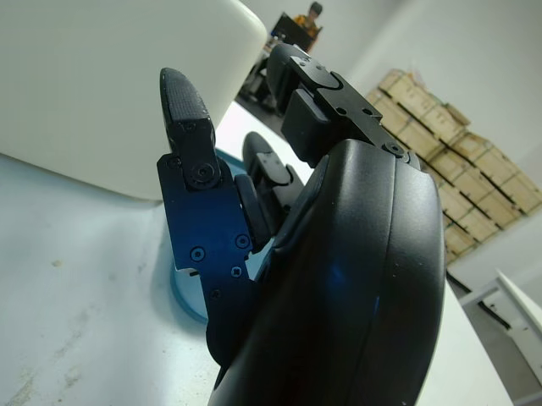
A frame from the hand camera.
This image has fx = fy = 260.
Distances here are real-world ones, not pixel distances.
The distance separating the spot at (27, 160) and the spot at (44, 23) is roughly 9 cm.
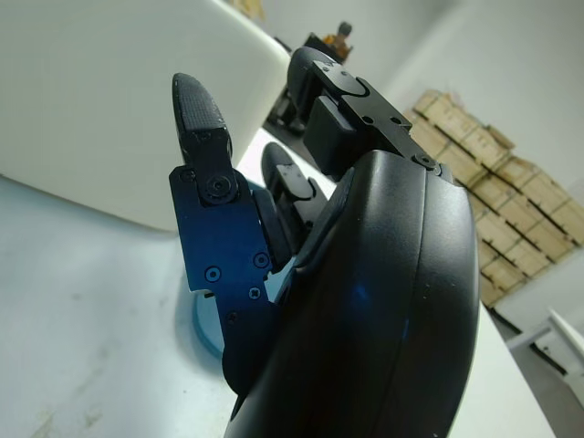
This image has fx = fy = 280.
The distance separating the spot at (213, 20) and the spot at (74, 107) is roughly 10 cm.
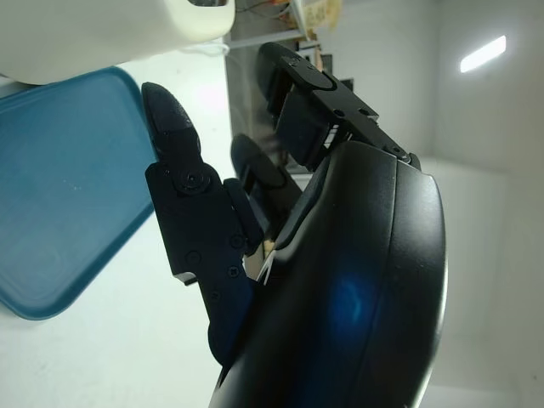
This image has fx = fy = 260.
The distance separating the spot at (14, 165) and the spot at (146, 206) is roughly 15 cm.
